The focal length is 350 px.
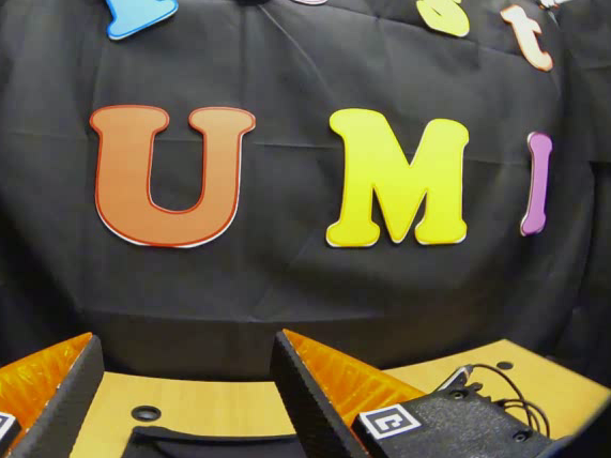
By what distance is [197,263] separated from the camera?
58.4cm

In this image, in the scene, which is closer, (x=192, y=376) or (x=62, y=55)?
(x=62, y=55)

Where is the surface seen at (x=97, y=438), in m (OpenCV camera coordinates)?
(-0.290, 0.408, 0.387)

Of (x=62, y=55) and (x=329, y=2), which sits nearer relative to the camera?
(x=62, y=55)

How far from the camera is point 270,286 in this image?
2.023ft

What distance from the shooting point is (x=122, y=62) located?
1.619 ft

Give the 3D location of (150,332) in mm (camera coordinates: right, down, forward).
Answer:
(-276, 229, 571)

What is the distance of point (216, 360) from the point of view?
618 millimetres

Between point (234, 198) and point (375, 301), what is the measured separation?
358 mm

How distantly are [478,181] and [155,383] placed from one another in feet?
2.736

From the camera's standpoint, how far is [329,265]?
2.086ft

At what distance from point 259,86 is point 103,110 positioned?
0.972 ft

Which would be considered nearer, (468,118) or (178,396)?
(178,396)

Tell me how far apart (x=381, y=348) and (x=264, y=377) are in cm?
25.7

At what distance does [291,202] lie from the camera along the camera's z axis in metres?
0.616

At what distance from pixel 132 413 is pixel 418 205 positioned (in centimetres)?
69.2

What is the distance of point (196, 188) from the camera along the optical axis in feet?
1.883

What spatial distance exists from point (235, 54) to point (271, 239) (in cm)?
40.1

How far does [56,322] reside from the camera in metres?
0.521

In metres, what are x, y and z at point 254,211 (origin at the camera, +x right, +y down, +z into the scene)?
(-0.091, -0.035, 0.603)

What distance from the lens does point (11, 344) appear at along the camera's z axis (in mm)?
491
